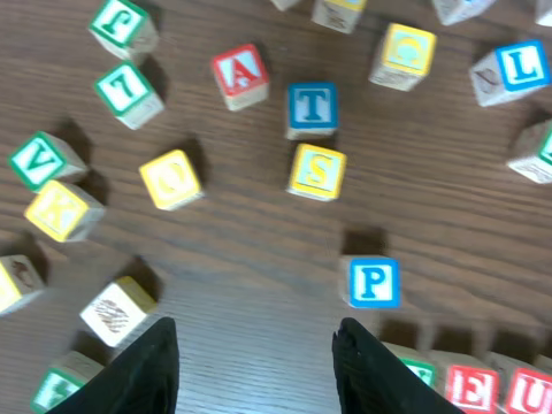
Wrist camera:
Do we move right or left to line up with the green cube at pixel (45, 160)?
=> left
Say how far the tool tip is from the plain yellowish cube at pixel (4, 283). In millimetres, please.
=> 211 mm
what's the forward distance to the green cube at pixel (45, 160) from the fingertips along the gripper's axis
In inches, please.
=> 6.2 in
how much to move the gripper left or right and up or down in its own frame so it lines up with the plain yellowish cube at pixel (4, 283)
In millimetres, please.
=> left by 158 mm, down by 75 mm
